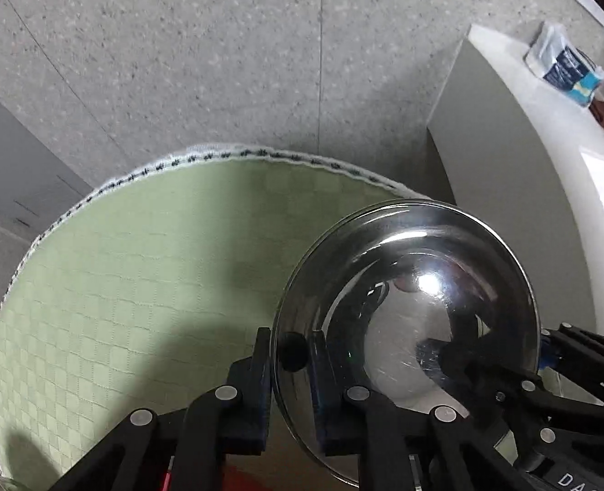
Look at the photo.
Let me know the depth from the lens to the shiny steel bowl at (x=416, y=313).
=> around 156 mm
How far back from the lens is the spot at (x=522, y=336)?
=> around 126 mm
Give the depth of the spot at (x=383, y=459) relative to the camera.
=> around 51 mm
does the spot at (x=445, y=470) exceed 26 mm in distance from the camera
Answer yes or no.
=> yes
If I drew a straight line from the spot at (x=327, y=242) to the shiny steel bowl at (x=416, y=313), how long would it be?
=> around 72 mm
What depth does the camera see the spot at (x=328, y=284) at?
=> around 147 mm
